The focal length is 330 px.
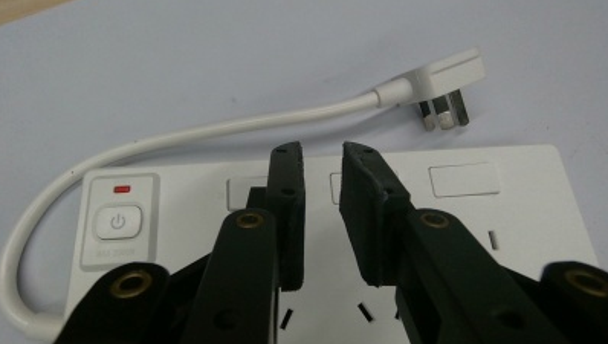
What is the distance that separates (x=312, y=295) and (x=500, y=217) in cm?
8.5

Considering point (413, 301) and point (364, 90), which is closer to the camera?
point (413, 301)

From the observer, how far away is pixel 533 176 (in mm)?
146

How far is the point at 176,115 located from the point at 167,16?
7.0 cm

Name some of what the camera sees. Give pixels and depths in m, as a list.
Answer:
- plug (445,89): 0.152 m

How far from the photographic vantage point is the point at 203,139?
0.533ft

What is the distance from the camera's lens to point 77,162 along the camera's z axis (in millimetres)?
168

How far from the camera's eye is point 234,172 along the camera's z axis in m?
0.143

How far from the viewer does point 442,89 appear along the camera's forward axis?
15.2 centimetres

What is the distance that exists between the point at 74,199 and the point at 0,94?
0.080 m

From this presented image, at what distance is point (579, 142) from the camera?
17.8 cm

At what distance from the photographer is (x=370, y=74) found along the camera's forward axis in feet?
0.624

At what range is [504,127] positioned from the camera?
180 millimetres

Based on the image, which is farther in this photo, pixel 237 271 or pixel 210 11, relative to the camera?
pixel 210 11

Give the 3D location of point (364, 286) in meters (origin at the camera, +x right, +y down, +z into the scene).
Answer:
(0.024, 0.045, 0.130)

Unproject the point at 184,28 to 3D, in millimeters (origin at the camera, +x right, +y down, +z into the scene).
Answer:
(-72, -87, 197)

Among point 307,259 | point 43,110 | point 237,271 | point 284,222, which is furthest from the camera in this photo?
point 43,110
